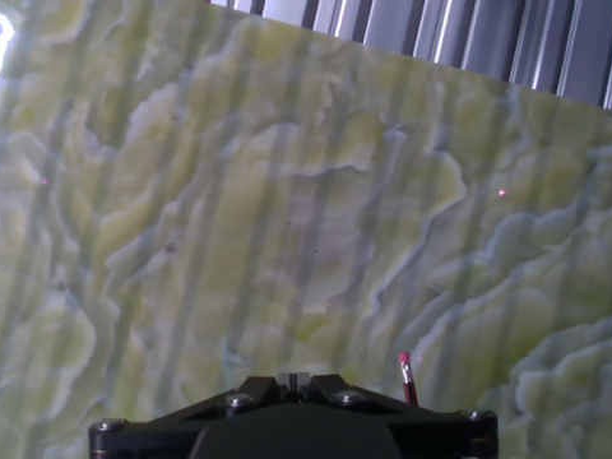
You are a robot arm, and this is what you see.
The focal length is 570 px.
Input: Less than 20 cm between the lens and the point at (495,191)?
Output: no
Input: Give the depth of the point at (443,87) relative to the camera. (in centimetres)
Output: 43.7 cm
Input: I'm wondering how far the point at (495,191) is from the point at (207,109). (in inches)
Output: 8.8 in
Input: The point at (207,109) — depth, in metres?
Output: 0.424 m
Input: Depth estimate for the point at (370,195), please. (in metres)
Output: 0.431 m
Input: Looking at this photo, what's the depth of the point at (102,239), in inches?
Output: 16.4 in
